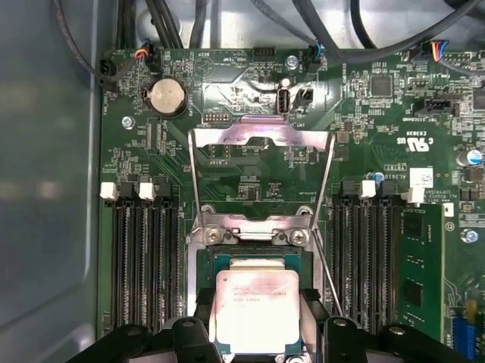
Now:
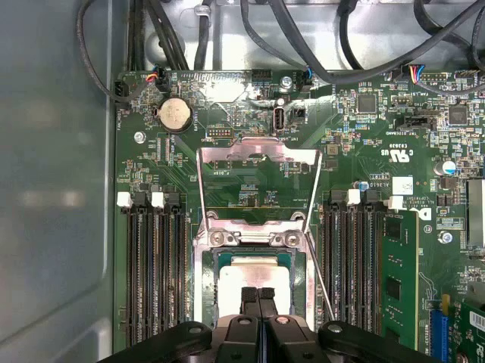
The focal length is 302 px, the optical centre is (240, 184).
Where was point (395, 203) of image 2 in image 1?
[416, 196]
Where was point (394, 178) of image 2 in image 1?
[412, 170]
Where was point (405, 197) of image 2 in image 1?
[425, 189]
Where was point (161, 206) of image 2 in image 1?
[150, 198]
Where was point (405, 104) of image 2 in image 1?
[424, 87]
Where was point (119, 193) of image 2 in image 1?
[103, 184]
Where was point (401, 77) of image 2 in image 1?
[420, 56]
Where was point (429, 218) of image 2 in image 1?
[451, 214]
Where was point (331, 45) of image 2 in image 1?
[341, 23]
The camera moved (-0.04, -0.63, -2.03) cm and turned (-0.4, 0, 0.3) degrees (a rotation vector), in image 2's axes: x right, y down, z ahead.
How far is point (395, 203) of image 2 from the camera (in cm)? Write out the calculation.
Match in image 1: (416, 196)
Lens distortion: small
Corrected for the turn = (416, 196) rotated by (0.4, 0, -0.3) degrees = (416, 193)
Parallax in x = 416 - 395 = 21 px
Pixels from centre = 416 - 240 = 176 px
Depth = (focal length · move right - pixels from centre · move ahead) / parallax = (302 · (-0.04) - 176 · (-2.03)) / 21 = (-12.08 - (-357.28)) / 21 = 345.2 / 21 = 16.4 cm
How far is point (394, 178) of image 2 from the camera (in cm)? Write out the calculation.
Match in image 1: (412, 170)
Lens distortion: small
Corrected for the turn = (412, 170) rotated by (0.4, 0, -0.3) degrees = (412, 167)
Parallax in x = 412 - 394 = 18 px
Pixels from centre = 412 - 240 = 172 px
Depth = (focal length · move right - pixels from centre · move ahead) / parallax = (302 · (-0.04) - 172 · (-2.03)) / 18 = (-12.08 - (-349.16)) / 18 = 337.08 / 18 = 18.7 cm
